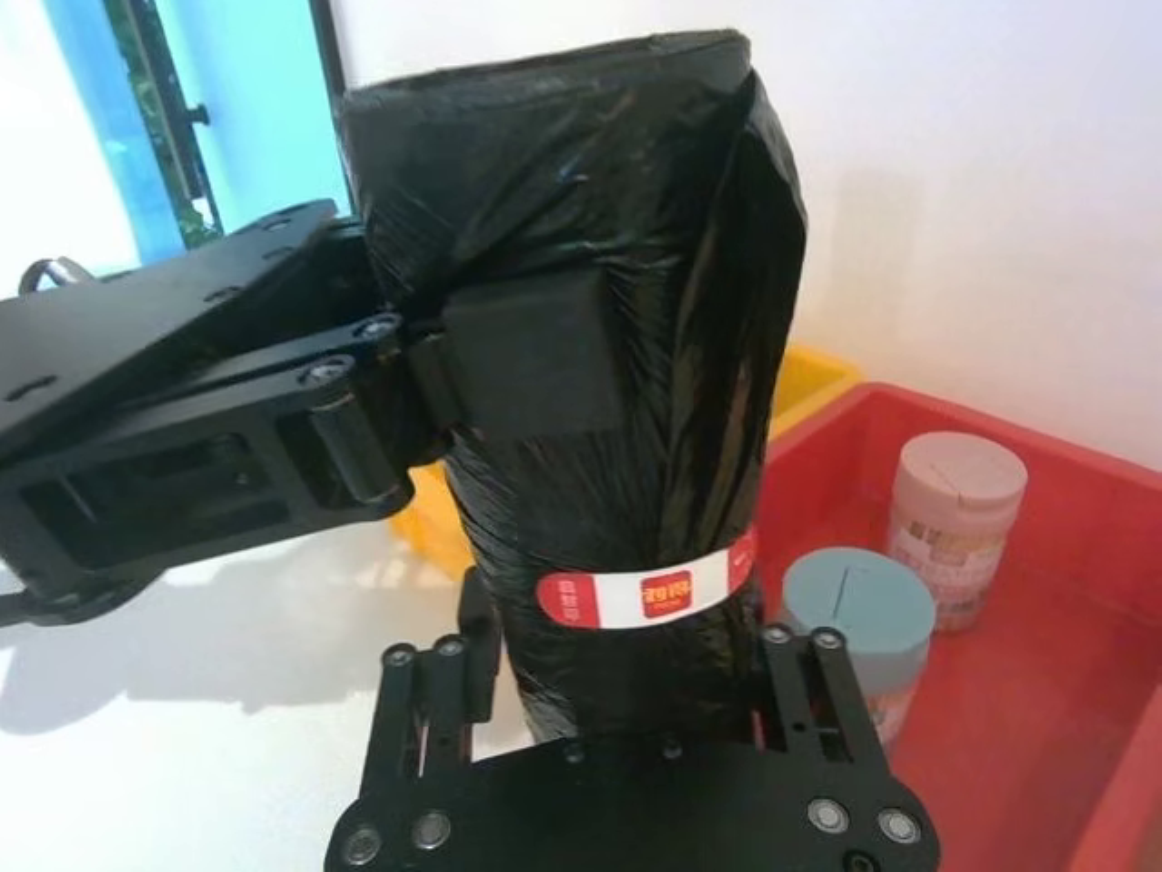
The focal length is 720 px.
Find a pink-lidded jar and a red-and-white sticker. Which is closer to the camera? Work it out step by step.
Pink-lidded jar: at (957, 491), depth ≈ 28.3 cm
Red-and-white sticker: at (607, 600), depth ≈ 11.1 cm
Comparison: 11.1 < 28.3
Answer: red-and-white sticker
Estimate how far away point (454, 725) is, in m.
0.127
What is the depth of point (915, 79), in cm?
36.6
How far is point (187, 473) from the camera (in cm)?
8.1
